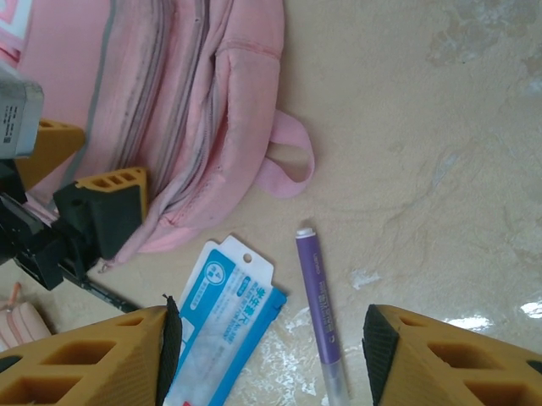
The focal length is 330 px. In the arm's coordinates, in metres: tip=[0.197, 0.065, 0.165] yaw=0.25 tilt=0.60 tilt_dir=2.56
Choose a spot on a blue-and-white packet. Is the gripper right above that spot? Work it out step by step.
Blue-and-white packet: pixel (224, 325)
Going straight down, the gripper lands at: (366, 241)
Offset right in the picture ≈ -0.115 m
Offset up in the picture ≈ -0.079 m
Picture right, in the arm's axes = (cos(yaw), sin(yaw)) = (cos(0.25), sin(0.25)) = (0.969, 0.247)
Picture up, in the arm's axes = (-sin(yaw), cos(yaw)) = (-0.247, 0.969)
Move = offset right × picture right + offset up × picture up = -0.115 × (0.969, 0.247) + (-0.079) × (-0.247, 0.969) = (-0.092, -0.105) m
Goal = tip + move = (0.197, 0.065) + (-0.092, -0.105) = (0.105, -0.040) m
Length of the move = √((-0.092)² + (-0.105)²) = 0.140 m
Lined up (within 0.02 m)? 0.140 ≥ 0.02, so no
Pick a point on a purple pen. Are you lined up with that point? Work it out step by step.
Purple pen: pixel (321, 314)
Going straight down, the gripper lands at: (366, 241)
Offset right in the picture ≈ -0.029 m
Offset up in the picture ≈ -0.052 m
Picture right, in the arm's axes = (cos(yaw), sin(yaw)) = (cos(0.25), sin(0.25)) = (0.969, 0.247)
Picture up, in the arm's axes = (-sin(yaw), cos(yaw)) = (-0.247, 0.969)
Move = offset right × picture right + offset up × picture up = -0.029 × (0.969, 0.247) + (-0.052) × (-0.247, 0.969) = (-0.015, -0.058) m
Goal = tip + move = (0.197, 0.065) + (-0.015, -0.058) = (0.182, 0.007) m
Length of the move = √((-0.015)² + (-0.058)²) = 0.060 m
Lined up (within 0.02 m)? 0.060 ≥ 0.02, so no
